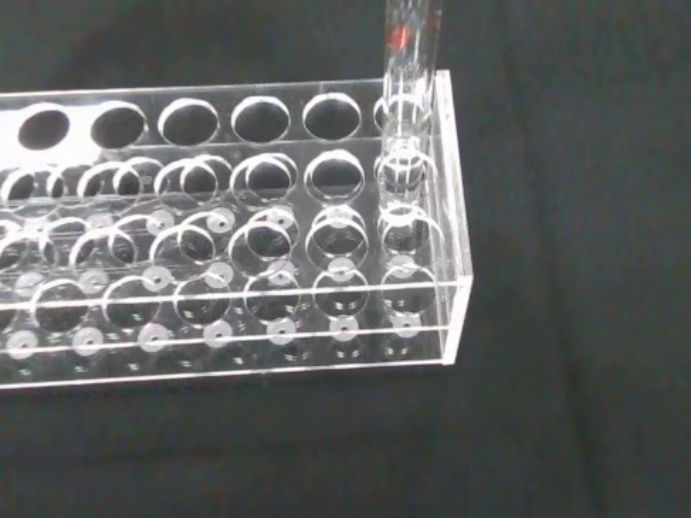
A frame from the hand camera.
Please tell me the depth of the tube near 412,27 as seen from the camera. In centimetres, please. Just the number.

25.7

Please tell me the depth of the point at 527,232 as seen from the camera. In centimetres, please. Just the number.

35.2

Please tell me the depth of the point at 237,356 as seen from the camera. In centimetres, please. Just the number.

32.6

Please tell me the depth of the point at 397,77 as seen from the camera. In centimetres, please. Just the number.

27.6

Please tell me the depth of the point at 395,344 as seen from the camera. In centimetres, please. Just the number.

32.5

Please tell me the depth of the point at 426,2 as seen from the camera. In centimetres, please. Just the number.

25.0

